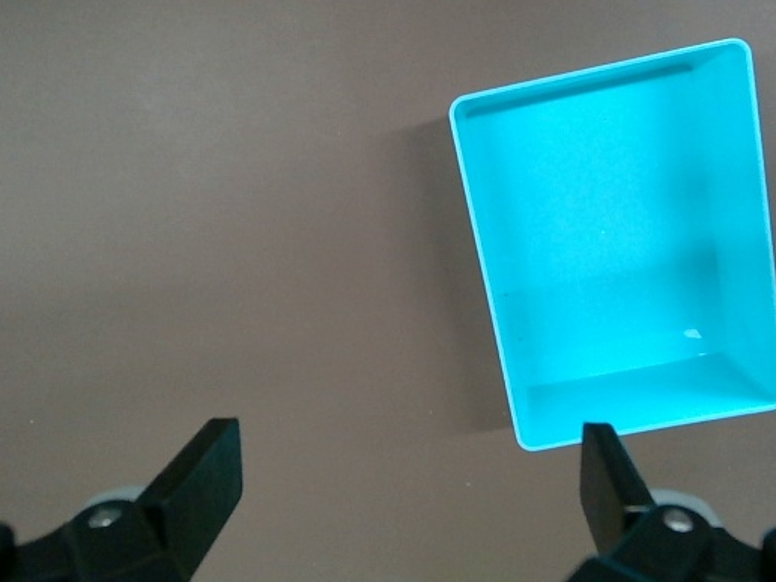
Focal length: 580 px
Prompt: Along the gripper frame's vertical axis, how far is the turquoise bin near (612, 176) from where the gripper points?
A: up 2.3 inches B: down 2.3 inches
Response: A

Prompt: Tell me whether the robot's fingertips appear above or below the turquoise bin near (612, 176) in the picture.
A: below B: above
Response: A

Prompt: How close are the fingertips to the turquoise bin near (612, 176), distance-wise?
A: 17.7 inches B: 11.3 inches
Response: A

